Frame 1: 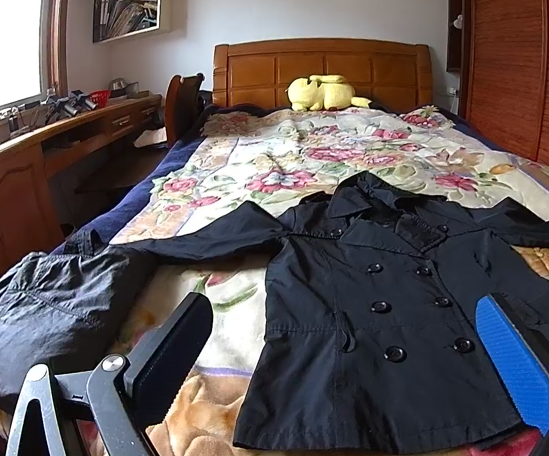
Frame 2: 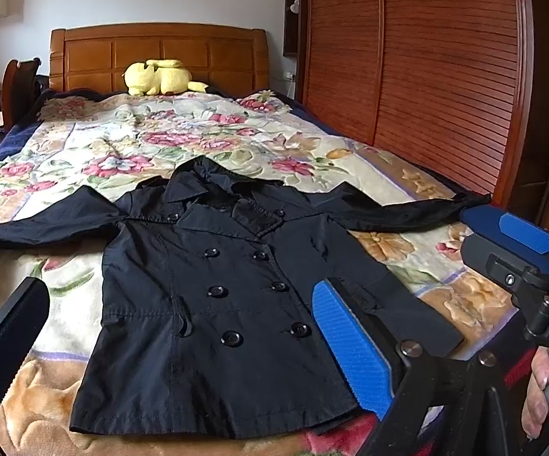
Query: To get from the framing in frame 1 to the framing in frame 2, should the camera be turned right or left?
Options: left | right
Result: right
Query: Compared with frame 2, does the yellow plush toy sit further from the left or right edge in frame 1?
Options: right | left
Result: left
